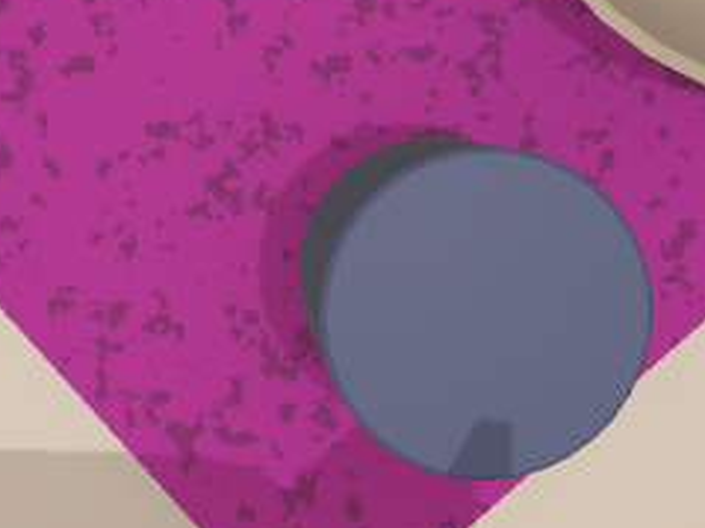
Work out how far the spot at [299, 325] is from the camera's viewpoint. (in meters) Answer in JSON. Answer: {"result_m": 0.243}
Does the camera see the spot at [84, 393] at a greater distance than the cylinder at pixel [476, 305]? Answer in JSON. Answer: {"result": true}
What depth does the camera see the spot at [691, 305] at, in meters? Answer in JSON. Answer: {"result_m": 0.253}
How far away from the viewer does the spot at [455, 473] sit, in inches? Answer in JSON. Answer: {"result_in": 7.8}
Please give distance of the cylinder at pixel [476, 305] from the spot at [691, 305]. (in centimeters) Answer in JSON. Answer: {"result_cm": 7.6}
